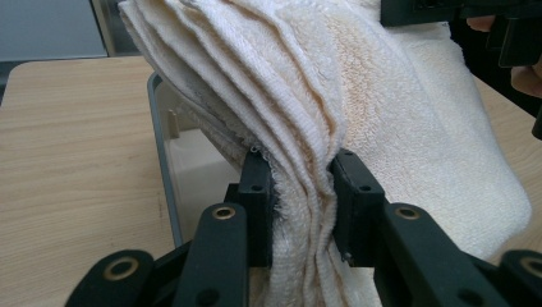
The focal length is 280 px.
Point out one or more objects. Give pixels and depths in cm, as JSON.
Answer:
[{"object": "towel", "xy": [357, 96], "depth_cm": 11.3}]

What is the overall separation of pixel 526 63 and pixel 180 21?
19.8 centimetres

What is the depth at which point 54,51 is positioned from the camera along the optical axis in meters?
1.14

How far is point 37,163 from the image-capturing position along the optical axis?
0.28 m

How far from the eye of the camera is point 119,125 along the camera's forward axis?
33.2 centimetres

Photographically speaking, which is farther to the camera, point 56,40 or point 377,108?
point 56,40

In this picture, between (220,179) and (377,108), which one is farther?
(220,179)

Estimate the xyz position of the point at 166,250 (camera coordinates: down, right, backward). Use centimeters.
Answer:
(8.6, -9.3, -24.6)

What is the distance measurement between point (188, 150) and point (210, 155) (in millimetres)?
26

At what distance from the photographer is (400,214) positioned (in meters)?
0.07

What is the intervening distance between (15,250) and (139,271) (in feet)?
0.84

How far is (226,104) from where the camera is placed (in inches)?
3.26

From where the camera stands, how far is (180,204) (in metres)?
0.28

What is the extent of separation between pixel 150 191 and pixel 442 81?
0.27 m

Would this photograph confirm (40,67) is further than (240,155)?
Yes

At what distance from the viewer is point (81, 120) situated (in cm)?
32.8

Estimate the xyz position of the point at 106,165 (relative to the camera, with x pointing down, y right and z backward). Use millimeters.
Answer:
(13, -175, -293)

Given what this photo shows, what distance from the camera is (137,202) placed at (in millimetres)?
271
